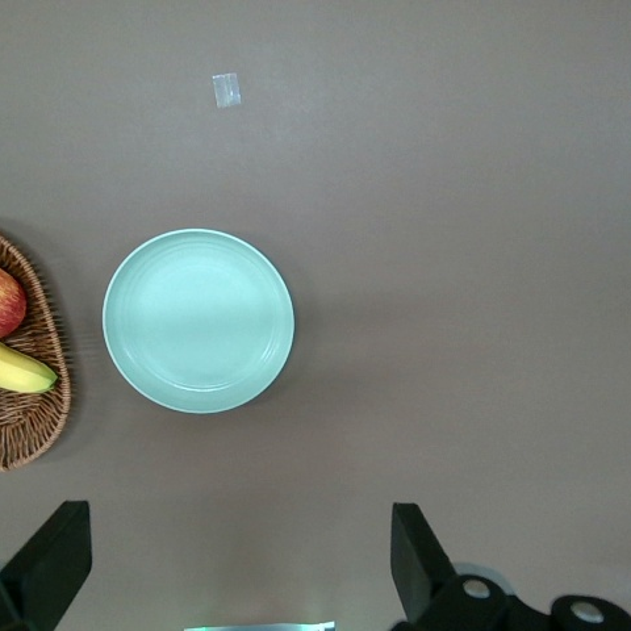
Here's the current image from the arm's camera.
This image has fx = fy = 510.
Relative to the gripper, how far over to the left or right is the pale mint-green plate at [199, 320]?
Left 72 mm
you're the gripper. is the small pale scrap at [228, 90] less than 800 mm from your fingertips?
Yes
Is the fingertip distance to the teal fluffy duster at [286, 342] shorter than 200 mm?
I can't find the teal fluffy duster in this picture.
